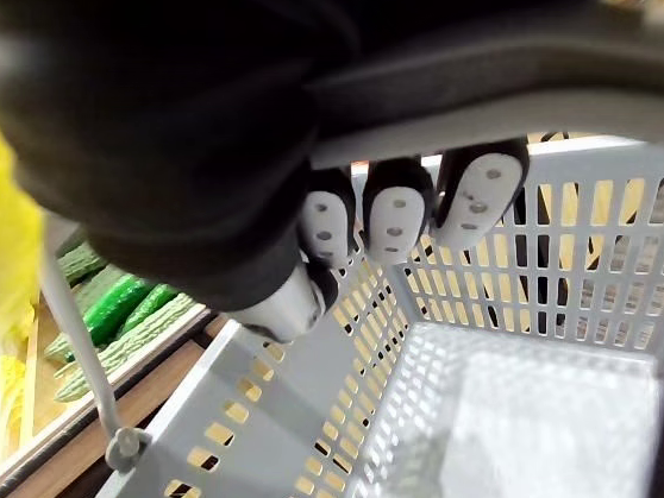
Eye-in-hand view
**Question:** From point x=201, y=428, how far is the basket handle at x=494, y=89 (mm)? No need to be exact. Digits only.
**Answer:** 193

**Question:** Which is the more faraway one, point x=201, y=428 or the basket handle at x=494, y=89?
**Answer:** point x=201, y=428

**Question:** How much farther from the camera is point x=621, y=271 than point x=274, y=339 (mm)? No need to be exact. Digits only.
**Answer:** 120

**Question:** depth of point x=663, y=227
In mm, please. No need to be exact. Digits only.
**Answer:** 198

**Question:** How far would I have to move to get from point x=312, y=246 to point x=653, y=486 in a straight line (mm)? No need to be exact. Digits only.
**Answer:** 279

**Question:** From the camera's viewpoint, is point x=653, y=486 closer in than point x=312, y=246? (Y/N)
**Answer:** N

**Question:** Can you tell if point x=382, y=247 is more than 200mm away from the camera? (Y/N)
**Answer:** N

